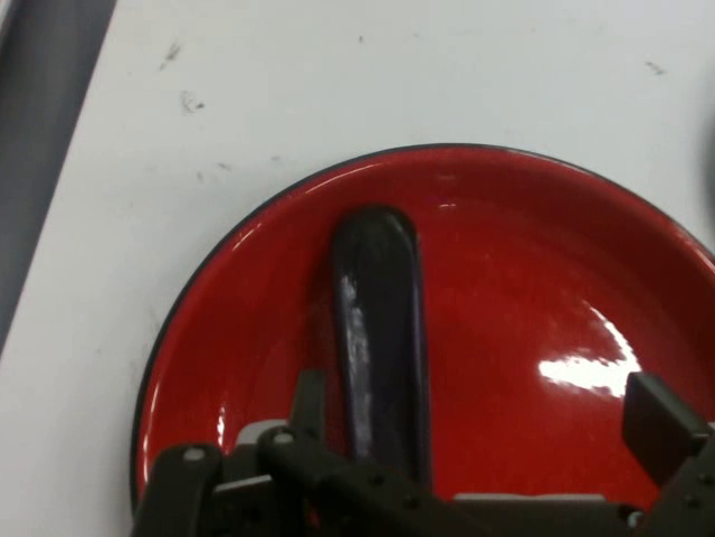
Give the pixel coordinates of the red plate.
[537, 258]
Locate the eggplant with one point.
[378, 326]
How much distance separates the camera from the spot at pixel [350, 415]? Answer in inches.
10.3
